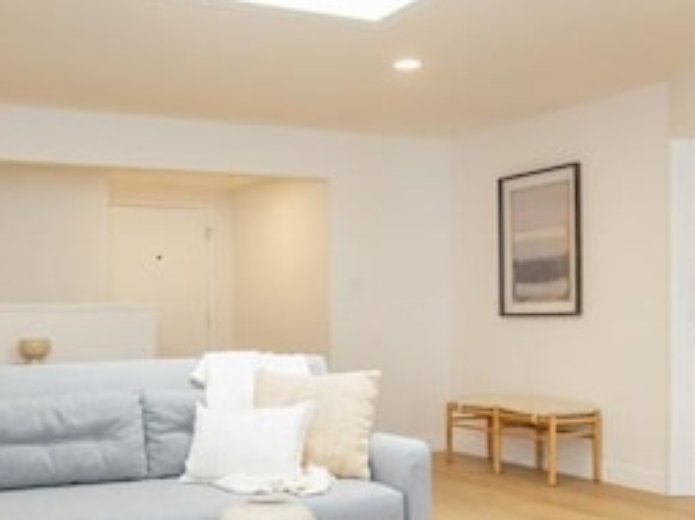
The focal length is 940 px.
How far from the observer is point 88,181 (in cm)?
694

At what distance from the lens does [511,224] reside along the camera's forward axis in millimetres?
6529

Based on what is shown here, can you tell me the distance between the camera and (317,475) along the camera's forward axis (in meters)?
3.06

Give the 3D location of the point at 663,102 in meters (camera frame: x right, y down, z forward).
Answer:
(1.72, -0.85, 5.45)

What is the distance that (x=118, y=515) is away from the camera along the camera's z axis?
2610 millimetres

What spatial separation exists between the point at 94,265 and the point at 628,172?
3.75 m

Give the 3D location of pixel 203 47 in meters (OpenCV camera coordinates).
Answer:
(-0.69, -0.99, 4.52)

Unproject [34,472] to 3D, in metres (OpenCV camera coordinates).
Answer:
(-1.02, 0.69, 2.93)

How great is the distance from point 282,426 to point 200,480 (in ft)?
1.08

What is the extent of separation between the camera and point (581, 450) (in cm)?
587

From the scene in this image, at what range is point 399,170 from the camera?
6.94 metres

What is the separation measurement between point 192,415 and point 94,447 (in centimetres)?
37

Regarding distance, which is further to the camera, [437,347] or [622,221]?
[437,347]

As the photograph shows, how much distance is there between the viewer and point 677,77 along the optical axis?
5.20 meters

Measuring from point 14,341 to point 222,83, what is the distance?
2046 millimetres

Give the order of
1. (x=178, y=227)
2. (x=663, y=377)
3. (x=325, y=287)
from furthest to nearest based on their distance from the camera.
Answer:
(x=178, y=227) → (x=325, y=287) → (x=663, y=377)

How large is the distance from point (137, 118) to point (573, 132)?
272cm

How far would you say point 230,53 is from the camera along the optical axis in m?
4.63

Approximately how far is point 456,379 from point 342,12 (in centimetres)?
355

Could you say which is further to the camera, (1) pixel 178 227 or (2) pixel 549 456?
(1) pixel 178 227

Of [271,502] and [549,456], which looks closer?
[271,502]

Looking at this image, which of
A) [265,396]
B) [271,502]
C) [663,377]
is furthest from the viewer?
[663,377]

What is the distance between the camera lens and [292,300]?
7253 mm
